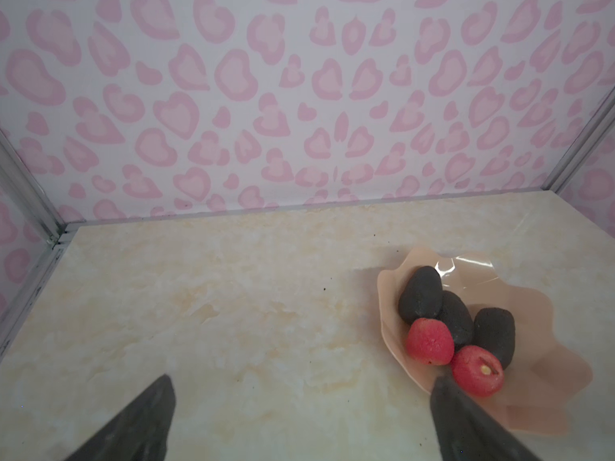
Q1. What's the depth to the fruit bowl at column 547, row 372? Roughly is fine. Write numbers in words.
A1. thirteen inches

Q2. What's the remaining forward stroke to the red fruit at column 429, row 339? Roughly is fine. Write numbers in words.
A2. seven inches

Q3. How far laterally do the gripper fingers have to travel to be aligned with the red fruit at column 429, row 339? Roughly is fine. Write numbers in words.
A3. right six inches

